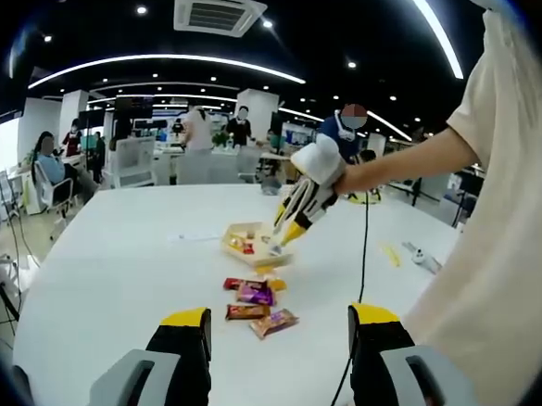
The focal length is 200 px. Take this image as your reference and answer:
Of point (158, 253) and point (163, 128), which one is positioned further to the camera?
point (163, 128)

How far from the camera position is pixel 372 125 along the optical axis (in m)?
5.29

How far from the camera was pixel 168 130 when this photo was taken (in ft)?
15.81

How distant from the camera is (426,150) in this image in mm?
253

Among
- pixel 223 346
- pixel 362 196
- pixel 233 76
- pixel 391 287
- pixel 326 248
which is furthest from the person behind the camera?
pixel 233 76

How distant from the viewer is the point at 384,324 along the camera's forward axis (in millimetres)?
71

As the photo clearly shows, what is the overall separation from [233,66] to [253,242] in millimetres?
5105

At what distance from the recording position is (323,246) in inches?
24.56

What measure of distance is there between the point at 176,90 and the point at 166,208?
597.3cm

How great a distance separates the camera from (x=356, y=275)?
1.586 ft

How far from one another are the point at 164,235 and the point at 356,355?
595 millimetres

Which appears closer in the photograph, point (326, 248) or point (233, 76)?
point (326, 248)

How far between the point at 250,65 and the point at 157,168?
114.61 inches

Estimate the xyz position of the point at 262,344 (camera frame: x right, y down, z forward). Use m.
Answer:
(-0.016, 0.234, 0.267)

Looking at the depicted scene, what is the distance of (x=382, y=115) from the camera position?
15.749ft

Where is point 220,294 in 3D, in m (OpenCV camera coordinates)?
(-0.107, 0.187, 0.366)

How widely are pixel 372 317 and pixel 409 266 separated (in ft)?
2.16

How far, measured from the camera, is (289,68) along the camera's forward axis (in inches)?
149.88

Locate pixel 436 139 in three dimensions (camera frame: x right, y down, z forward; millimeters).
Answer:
(287, -118, 239)

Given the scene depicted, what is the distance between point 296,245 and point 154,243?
1.423 feet

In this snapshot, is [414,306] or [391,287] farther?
[391,287]

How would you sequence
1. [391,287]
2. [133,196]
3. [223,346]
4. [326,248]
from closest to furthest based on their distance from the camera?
[223,346] < [391,287] < [326,248] < [133,196]

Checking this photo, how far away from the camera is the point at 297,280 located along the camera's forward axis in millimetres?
445
